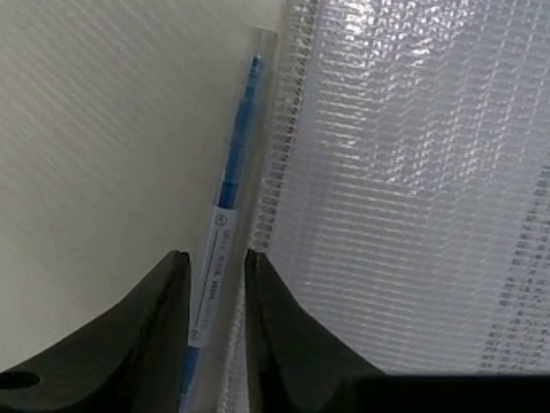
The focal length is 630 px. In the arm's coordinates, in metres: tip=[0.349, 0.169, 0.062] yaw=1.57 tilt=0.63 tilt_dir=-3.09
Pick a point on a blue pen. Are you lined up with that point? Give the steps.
Blue pen: at (208, 280)
Spot straight below the gripper: (229, 209)
Gap right in the picture ≈ -0.007 m
Gap up in the picture ≈ -0.025 m
Picture right, in the arm's axes = (cos(yaw), sin(yaw)) = (cos(1.57), sin(1.57)) = (0.001, 1.000)
Picture up, in the arm's axes = (-sin(yaw), cos(yaw)) = (-1.000, 0.001)
Move = gap right × picture right + gap up × picture up = -0.007 × (0.001, 1.000) + (-0.025) × (-1.000, 0.001) = (0.025, -0.007) m
Target = tip + move = (0.349, 0.169) + (0.025, -0.007) = (0.374, 0.162) m
Length of the move = √(0.025² + (-0.007)²) = 0.026 m
Lined up (within 0.02 m)? 0.026 ≥ 0.02, so no
